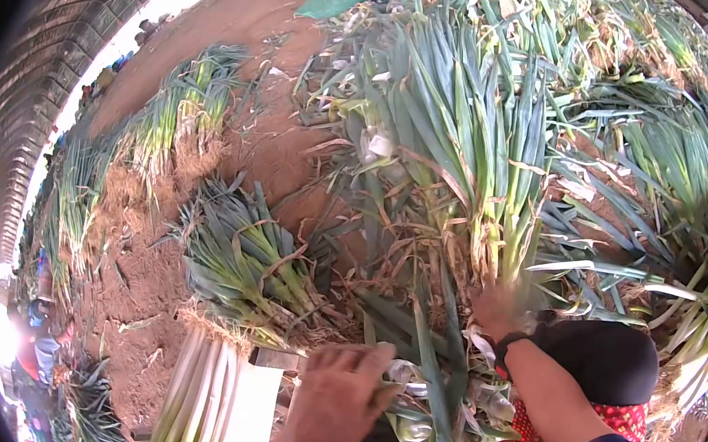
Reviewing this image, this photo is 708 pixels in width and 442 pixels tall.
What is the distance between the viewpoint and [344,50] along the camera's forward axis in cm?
138.6

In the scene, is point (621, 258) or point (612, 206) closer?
point (621, 258)

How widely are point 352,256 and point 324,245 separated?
0.359 feet

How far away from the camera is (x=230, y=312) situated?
0.754 metres

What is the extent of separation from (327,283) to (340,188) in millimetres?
329

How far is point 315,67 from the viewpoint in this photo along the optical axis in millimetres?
1391

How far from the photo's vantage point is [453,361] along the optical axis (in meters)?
0.612

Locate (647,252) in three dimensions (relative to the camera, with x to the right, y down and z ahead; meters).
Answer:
(0.983, 0.087, 0.554)

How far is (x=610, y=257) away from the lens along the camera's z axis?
1.903ft

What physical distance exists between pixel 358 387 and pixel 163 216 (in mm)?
1509

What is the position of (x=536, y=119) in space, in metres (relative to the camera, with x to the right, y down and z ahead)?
(0.626, -0.374, 0.796)

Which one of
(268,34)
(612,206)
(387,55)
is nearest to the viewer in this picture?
(612,206)

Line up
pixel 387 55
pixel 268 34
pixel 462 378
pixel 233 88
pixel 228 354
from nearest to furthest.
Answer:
pixel 228 354
pixel 462 378
pixel 387 55
pixel 233 88
pixel 268 34

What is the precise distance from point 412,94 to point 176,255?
1222 mm

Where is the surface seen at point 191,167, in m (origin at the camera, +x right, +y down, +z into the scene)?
(-0.838, -0.280, 1.254)

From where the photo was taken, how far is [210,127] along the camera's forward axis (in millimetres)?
1303

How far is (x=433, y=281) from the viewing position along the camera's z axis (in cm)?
72.1

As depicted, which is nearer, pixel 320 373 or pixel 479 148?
pixel 320 373

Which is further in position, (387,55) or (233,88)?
(233,88)

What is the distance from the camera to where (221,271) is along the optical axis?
769 mm

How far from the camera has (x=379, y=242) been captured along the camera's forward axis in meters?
0.841

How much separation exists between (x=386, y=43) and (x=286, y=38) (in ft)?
3.943

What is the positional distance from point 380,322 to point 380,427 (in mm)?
296
